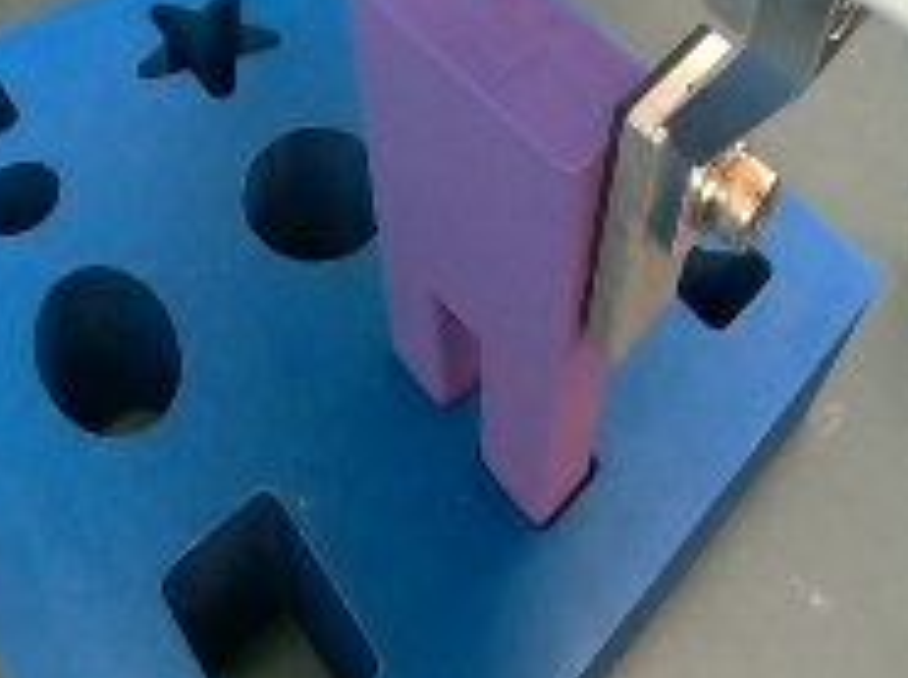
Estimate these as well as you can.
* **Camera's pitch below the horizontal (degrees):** 51 deg
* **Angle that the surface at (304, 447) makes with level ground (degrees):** 1 deg
